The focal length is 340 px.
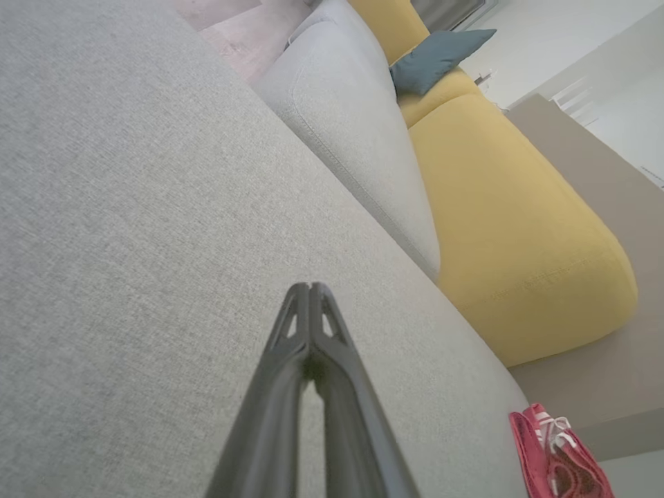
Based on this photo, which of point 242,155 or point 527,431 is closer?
point 242,155

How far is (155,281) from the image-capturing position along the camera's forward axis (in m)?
0.172

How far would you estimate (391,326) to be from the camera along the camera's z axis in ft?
1.122

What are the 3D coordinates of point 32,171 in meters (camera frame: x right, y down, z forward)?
(-0.143, -0.037, 0.150)

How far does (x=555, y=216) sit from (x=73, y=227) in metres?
0.909

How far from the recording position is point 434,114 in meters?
1.565

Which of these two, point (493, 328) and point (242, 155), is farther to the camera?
point (493, 328)

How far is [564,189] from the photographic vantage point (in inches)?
34.71

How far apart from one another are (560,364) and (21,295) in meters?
1.057

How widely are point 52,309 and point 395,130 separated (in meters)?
1.070

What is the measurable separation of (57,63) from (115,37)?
74mm

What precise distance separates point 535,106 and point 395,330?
176.5 centimetres

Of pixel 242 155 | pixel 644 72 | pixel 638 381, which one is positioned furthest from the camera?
pixel 644 72

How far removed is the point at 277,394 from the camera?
0.064m

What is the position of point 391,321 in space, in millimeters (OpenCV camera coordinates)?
(61, 74, 349)

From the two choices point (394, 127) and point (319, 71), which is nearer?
point (319, 71)

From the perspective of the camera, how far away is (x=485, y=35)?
1.693 m

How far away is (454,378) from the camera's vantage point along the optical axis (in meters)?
0.404

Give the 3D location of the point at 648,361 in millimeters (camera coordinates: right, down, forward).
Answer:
(706, 251, 759)

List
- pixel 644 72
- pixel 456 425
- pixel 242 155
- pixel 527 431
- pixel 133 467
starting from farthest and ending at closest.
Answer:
pixel 644 72 > pixel 527 431 > pixel 456 425 > pixel 242 155 > pixel 133 467

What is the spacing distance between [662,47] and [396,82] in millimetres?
1209

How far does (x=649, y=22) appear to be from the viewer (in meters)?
1.529

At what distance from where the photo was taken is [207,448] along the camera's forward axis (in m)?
0.156
